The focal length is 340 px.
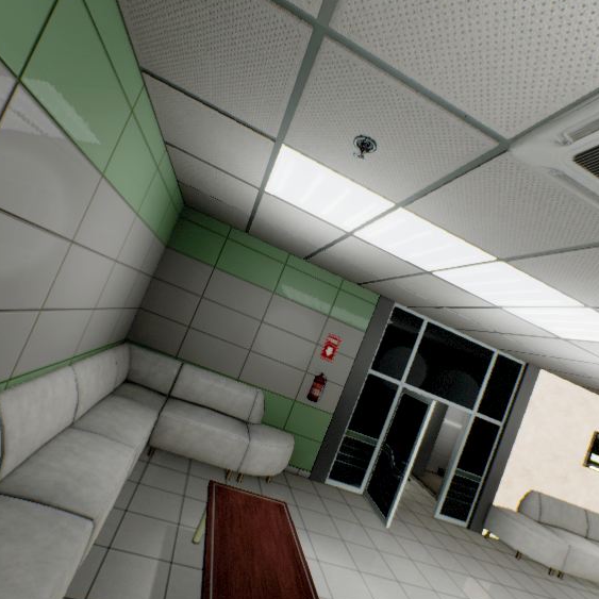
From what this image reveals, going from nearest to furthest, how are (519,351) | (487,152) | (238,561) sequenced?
(487,152) < (238,561) < (519,351)

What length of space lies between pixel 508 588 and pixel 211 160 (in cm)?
650

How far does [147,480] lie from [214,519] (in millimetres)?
1520

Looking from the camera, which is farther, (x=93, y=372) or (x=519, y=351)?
(x=519, y=351)

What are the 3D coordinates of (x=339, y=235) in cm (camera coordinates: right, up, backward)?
(44, 69, -378)

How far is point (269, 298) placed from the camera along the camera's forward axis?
5457 millimetres

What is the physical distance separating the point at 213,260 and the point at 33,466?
355 cm

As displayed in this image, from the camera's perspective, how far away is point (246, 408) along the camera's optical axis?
5036 mm

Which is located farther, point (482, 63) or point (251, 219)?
point (251, 219)

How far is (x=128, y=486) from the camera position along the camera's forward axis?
3396 millimetres

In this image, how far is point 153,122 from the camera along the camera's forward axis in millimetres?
2854

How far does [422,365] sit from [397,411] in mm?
940

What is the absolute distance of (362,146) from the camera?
2.07 meters

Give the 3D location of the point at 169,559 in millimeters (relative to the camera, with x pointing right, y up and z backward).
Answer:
(-1068, -2138, -2681)

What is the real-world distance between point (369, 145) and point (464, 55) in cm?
76

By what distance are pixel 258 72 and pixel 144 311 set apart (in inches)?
159

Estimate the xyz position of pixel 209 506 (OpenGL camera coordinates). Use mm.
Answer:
(-739, -1698, -2688)

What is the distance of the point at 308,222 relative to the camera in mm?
3794

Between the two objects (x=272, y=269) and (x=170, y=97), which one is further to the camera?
(x=272, y=269)

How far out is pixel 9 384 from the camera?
7.24 ft

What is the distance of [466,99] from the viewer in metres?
1.51

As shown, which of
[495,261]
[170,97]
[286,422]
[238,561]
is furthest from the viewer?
[286,422]

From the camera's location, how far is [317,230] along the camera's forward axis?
391 cm
